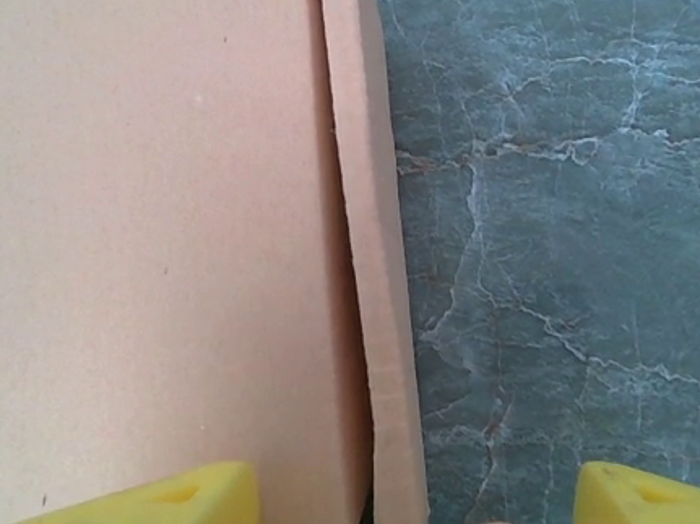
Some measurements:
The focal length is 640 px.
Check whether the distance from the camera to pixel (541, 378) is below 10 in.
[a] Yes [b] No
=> a
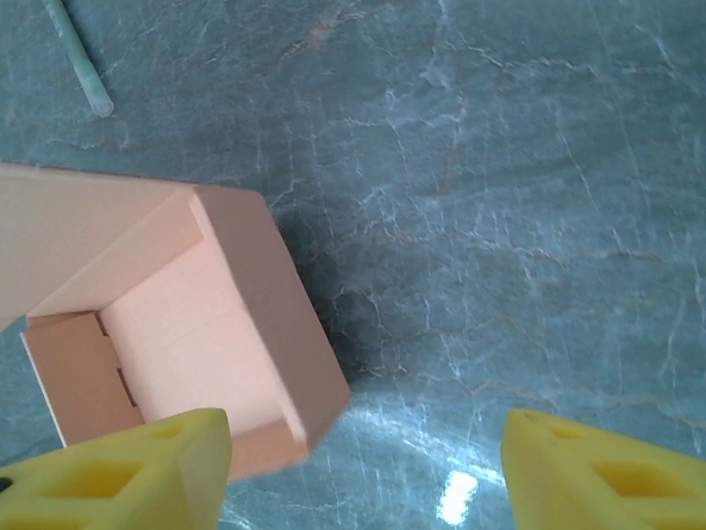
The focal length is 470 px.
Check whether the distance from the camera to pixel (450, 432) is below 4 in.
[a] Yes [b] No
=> b
